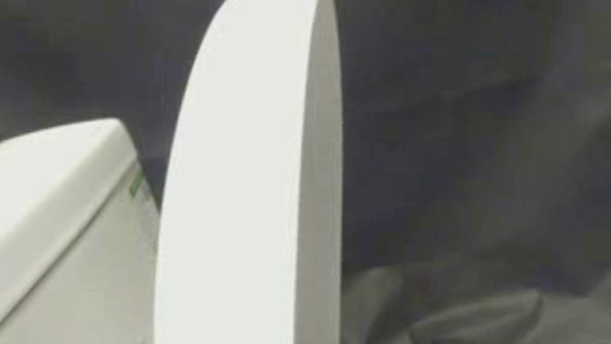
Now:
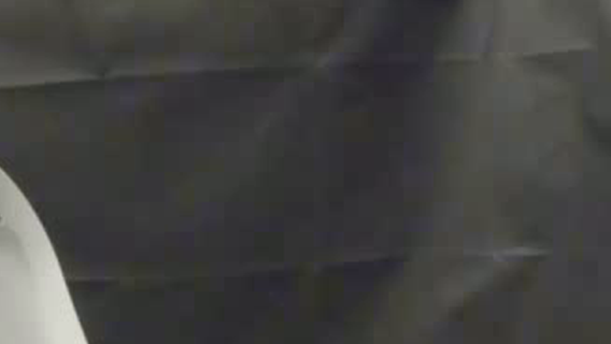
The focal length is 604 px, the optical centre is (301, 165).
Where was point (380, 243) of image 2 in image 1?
[519, 69]
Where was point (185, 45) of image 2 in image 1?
out of view
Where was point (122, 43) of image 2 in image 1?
out of view
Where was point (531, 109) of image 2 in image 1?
out of view
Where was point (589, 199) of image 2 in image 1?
out of view
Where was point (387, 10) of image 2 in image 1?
out of view
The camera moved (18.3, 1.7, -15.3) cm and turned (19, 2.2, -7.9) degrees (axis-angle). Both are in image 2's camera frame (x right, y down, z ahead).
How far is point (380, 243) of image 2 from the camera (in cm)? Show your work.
Match in image 1: (519, 69)
Lens distortion: too large to triangulate
Estimated depth ≈ 113.5 cm
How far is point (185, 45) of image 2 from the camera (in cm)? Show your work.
Match in image 1: out of view, so can't triangulate
Estimated depth ≈ 104.6 cm
